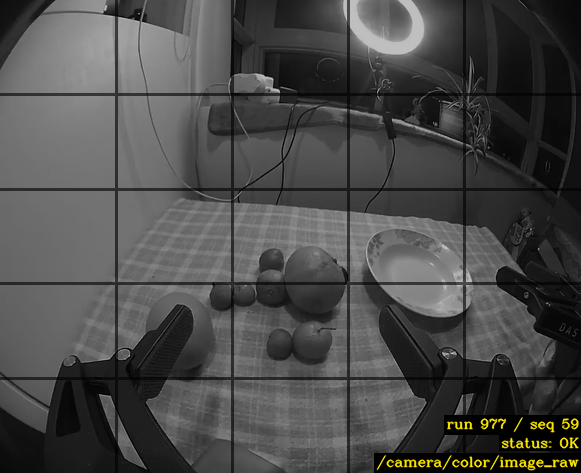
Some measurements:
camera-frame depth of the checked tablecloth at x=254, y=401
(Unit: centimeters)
15.7
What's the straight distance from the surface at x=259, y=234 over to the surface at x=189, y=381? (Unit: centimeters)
24.7
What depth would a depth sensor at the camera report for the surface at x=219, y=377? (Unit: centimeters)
17.2
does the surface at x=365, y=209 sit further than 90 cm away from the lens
no
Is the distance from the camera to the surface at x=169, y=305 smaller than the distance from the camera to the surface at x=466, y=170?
yes
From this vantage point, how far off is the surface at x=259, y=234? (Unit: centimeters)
36.1
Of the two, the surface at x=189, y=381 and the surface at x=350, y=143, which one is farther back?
surface at x=350, y=143
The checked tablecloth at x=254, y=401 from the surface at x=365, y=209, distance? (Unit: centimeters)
56.8
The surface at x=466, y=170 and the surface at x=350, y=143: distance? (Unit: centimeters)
39.6
